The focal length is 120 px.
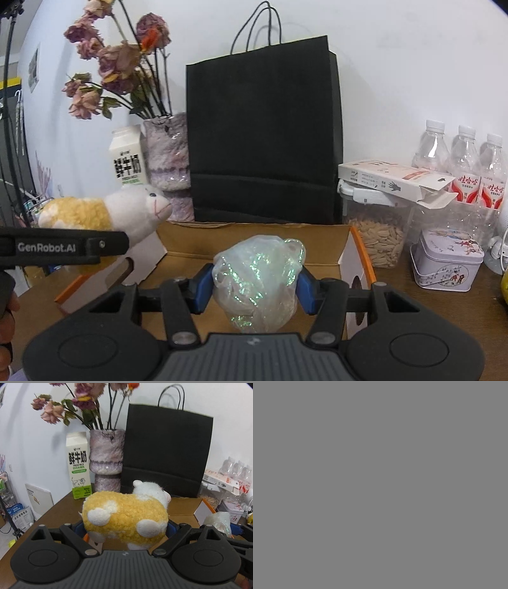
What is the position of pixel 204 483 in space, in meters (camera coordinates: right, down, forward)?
(0.246, -0.017, 0.315)

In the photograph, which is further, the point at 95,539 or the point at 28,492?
the point at 28,492

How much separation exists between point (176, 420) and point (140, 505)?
0.286 m

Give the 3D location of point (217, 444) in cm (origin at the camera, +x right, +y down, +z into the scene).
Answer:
(35.3, -16.8, 33.1)

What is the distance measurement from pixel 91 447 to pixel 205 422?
355mm

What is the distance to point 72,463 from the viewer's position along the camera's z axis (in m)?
0.349

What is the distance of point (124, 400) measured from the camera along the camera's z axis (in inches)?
14.10

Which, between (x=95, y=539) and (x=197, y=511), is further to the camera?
(x=197, y=511)

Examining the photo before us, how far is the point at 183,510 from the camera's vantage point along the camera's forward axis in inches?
13.81

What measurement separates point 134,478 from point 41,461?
651mm

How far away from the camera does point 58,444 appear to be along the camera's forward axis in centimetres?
53.1

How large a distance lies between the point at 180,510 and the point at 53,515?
0.414 metres

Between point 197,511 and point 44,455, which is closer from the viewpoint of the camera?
point 197,511

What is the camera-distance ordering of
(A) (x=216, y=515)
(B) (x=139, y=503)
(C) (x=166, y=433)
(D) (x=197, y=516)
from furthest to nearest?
(D) (x=197, y=516), (C) (x=166, y=433), (A) (x=216, y=515), (B) (x=139, y=503)

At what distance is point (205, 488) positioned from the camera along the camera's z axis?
0.322 metres

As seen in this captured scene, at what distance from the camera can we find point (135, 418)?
295mm

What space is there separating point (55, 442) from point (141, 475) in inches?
20.05

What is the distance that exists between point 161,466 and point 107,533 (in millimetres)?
282

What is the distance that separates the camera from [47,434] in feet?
1.703

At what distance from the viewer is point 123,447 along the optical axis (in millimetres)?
360

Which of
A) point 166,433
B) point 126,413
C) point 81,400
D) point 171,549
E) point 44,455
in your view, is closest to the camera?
point 171,549

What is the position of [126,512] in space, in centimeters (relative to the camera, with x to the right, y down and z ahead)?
(0.0, 2.1, 10.2)

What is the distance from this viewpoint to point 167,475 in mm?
339
